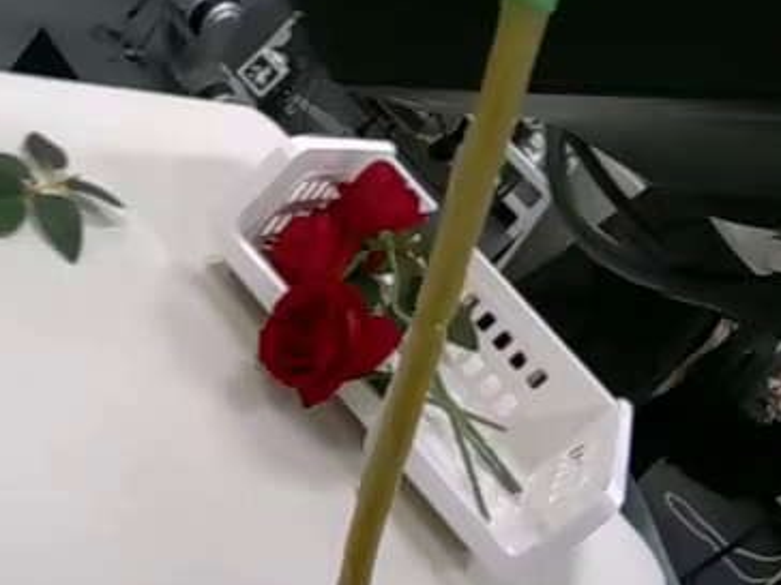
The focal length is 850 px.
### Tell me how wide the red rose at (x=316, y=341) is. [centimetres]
Roughly 8.2cm.

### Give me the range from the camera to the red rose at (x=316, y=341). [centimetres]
57.4cm.

